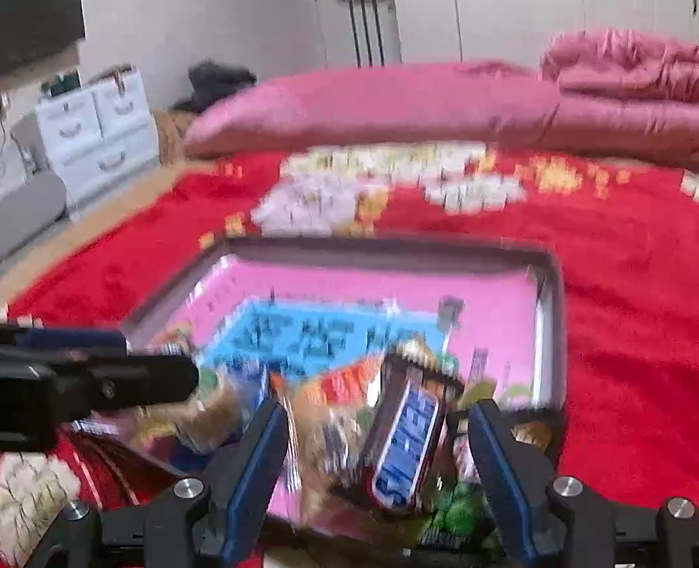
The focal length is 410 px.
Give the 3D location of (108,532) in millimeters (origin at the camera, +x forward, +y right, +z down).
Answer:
(63, -53, 52)

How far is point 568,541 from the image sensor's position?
5.5 cm

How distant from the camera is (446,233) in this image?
0.36m

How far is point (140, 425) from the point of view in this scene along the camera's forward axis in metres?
0.20

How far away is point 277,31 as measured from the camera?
8.702 ft

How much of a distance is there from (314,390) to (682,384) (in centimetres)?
21.2

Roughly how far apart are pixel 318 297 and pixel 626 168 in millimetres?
414

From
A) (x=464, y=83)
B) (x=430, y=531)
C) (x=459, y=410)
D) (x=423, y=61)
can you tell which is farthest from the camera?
(x=423, y=61)

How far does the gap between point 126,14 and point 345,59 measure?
6.483 feet

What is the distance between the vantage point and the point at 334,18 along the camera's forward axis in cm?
289.6

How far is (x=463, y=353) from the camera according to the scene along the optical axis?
0.24m

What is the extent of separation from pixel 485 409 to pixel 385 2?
3441 millimetres

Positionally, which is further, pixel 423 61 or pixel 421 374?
pixel 423 61

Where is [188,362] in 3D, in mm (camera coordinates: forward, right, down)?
(132, -57, 27)

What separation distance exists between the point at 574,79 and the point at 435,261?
522 mm

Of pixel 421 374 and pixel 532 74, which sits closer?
pixel 421 374

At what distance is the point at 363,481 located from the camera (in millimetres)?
133

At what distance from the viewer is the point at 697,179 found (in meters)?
0.37

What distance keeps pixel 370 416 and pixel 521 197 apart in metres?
0.30

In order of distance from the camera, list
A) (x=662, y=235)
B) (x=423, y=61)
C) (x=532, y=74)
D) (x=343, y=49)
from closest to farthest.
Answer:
(x=662, y=235)
(x=532, y=74)
(x=423, y=61)
(x=343, y=49)

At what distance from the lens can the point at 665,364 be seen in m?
0.18

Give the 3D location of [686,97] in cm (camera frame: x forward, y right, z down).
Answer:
(49.6, 61.6, -36.4)

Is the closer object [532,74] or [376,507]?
[376,507]
